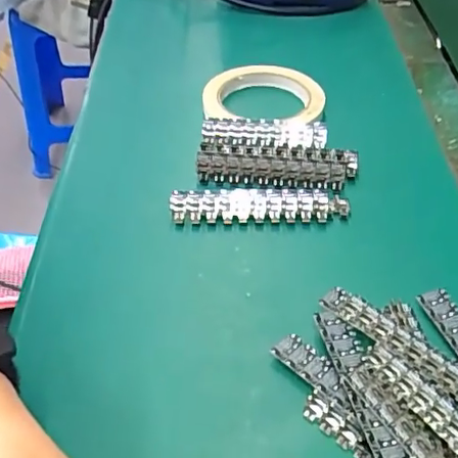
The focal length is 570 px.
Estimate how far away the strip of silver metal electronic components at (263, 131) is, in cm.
45.6
